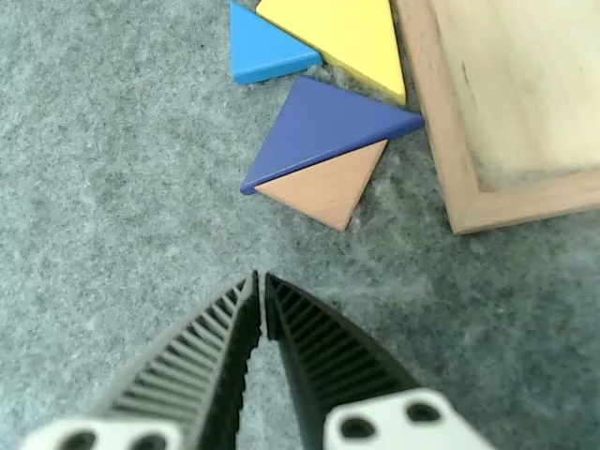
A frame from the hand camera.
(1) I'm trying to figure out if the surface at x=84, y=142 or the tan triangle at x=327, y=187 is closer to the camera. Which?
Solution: The tan triangle at x=327, y=187
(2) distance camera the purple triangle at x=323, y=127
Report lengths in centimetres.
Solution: 14.4 centimeters
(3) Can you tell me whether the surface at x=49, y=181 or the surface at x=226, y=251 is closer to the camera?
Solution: The surface at x=226, y=251
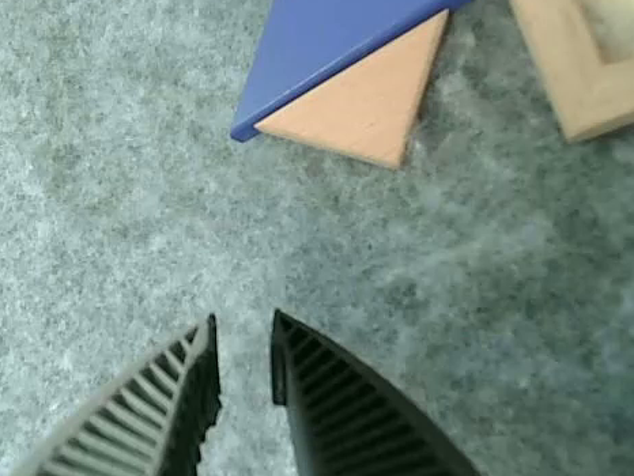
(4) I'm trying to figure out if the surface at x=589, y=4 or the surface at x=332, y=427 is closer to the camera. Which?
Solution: The surface at x=332, y=427
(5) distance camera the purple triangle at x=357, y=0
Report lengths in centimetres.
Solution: 13.7 centimeters
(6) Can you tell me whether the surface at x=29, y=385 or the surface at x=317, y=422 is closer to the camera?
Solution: The surface at x=317, y=422
